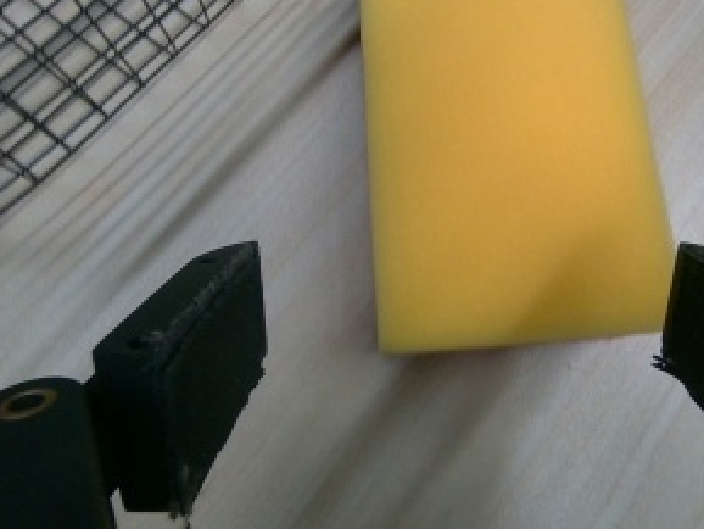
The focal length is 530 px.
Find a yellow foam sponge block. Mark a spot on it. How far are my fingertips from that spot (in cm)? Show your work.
Where the fingertips would meet: at (467, 267), depth ≈ 11.2 cm
Yellow foam sponge block: at (524, 244), depth ≈ 11.7 cm
Ahead = object depth − fingertip depth = 11.7 − 11.2 = 0.5 cm
Right of the fingertips ≈ 1.3 cm
Down from the fingertips ≈ -0.5 cm
Total distance = √(ahead² + right² + down²) = √(0.5² + 1.3² + (-0.5)²) = 1.5 cm
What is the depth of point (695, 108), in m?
0.17
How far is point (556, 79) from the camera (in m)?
0.13
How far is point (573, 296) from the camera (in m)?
0.12
